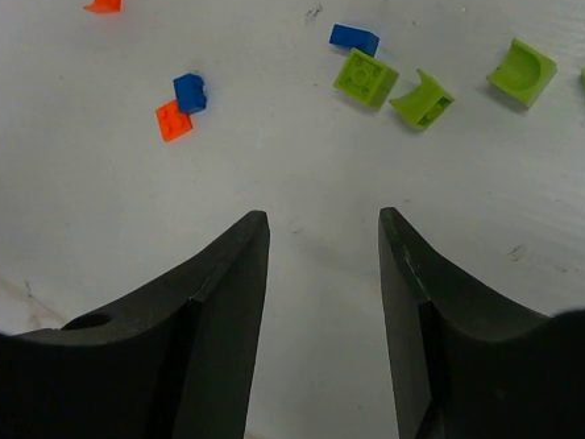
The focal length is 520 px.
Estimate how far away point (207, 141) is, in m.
0.233
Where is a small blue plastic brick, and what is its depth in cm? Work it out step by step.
Location: (348, 37)
Opposite edges: (332, 33), (376, 46)
Size in the image = √((376 - 332)² + (46 - 33)²) = 46 px
True size ≈ 1.8 cm
Depth = focal length · true size / size in the image = 520 · 1.8 / 46 = 20.3 cm
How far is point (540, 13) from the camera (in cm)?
17.6
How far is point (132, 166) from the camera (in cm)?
25.1
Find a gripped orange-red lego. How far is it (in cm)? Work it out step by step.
Location: (173, 121)
Opposite edges: (165, 105), (179, 135)
Size in the image = √((179 - 165)² + (135 - 105)²) = 33 px
True size ≈ 1.6 cm
Depth = focal length · true size / size in the image = 520 · 1.6 / 33 = 25.2 cm
